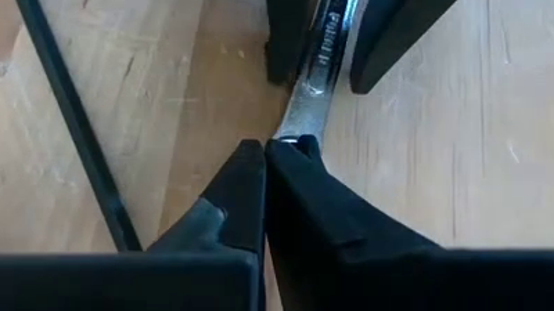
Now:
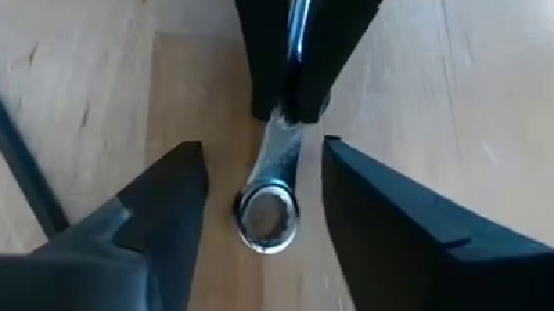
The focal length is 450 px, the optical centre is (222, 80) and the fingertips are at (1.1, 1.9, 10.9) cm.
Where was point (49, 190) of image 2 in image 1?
[90, 128]
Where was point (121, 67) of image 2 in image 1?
[168, 22]
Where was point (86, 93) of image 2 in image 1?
[133, 43]
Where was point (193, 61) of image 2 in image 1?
[236, 25]
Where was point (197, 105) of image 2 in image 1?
[237, 67]
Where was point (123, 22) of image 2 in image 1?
out of view
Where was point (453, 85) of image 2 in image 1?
[487, 83]
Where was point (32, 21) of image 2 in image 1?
out of view
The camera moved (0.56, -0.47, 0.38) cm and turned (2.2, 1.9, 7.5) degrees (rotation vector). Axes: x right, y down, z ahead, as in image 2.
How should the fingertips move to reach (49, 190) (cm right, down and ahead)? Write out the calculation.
Same point in image 1: (90, 128)
Lens distortion: small
Corrected for the turn = (90, 128) rotated by (-2.2, -1.9, -7.5) degrees = (82, 164)
Shift in x = 82 - 49 = 33 px
Pixels from centre = 82 - 222 = -140 px
Depth = (focal length * move right - pixels from centre * move ahead) / shift = (450 * 0.56 - (-140) * 0.38) / 33 = (252 - (-53.2)) / 33 = 305.2 / 33 = 9.2 cm
Right of the camera = (x - centre x) * depth / focal length = (49 - 222) * 9.2 / 450 = -3.5 cm
Down from the camera = (y - centre y) * depth / focal length = (190 - 80) * 9.2 / 450 = 2.2 cm
From the fingertips = (right, down, depth) - fingertips = (-3.5, 2.2, 9.2) - (1.1, 1.9, 10.9) = (-4.6, 0.3, -1.7) cm
Would the fingertips close on that exact spot? maybe
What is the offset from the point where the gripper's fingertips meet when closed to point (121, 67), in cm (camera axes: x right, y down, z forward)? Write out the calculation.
Same point in image 1: (168, 22)
Lens distortion: small
Corrected for the turn = (168, 22) rotated by (-2.2, -1.9, -7.5) degrees = (147, 48)
Shift in x = 147 - 121 = 26 px
Pixels from centre = 147 - 222 = -75 px
Depth = (focal length * move right - pixels from centre * move ahead) / shift = (450 * 0.56 - (-75) * 0.38) / 26 = (252 - (-28.5)) / 26 = 280.5 / 26 = 10.8 cm
Right of the camera = (x - centre x) * depth / focal length = (121 - 222) * 10.8 / 450 = -2.4 cm
Down from the camera = (y - centre y) * depth / focal length = (67 - 80) * 10.8 / 450 = -0.3 cm
From the fingertips = (right, down, depth) - fingertips = (-2.4, -0.3, 10.8) - (1.1, 1.9, 10.9) = (-3.5, -2.2, -0.1) cm
Would the fingertips close on that exact spot? no
